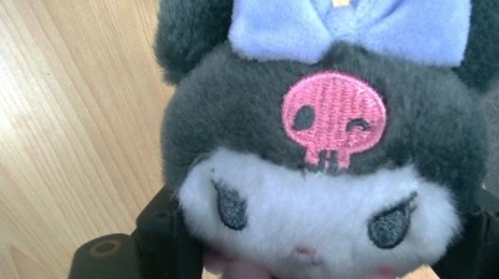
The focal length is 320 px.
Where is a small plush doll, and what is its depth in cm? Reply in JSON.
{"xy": [326, 144], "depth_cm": 6.0}
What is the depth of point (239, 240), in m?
0.070
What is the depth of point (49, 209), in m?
0.306
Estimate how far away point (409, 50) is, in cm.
5.7
